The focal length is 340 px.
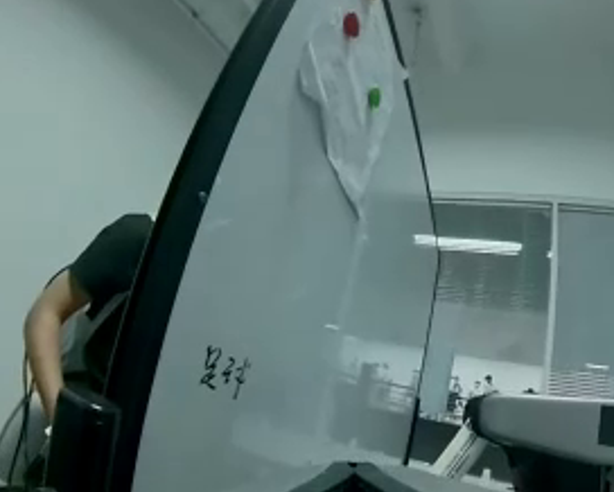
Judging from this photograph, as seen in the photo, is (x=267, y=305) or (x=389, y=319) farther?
(x=389, y=319)

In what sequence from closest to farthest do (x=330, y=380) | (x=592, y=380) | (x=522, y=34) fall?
(x=330, y=380)
(x=592, y=380)
(x=522, y=34)

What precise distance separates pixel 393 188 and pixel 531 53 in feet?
8.55

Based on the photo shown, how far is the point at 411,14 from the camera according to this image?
88.10 inches

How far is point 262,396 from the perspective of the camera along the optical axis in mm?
253

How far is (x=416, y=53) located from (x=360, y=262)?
2.74 meters

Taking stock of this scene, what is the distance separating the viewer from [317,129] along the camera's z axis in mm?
309

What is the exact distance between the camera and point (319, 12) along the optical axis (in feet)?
0.97

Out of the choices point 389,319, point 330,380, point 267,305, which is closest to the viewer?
point 267,305

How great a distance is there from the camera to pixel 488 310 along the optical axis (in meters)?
1.74

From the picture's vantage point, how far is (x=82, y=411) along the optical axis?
0.401 feet

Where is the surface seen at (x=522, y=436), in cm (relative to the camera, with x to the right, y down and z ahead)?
(10.3, 9.0, 12.8)

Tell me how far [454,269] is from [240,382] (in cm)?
193.2

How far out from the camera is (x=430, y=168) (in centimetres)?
222.5

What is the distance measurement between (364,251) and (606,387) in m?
1.82

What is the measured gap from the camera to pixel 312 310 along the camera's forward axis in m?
0.32

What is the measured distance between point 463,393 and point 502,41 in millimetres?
2511

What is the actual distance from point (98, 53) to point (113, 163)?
2.291 ft

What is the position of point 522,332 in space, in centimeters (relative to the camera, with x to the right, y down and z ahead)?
(117.8, 45.4, 159.8)

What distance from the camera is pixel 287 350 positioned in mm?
286

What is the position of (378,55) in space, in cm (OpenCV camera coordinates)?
(9.3, -26.8, 44.7)

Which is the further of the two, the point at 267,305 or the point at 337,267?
the point at 337,267

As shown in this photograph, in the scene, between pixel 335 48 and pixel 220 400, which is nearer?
pixel 220 400
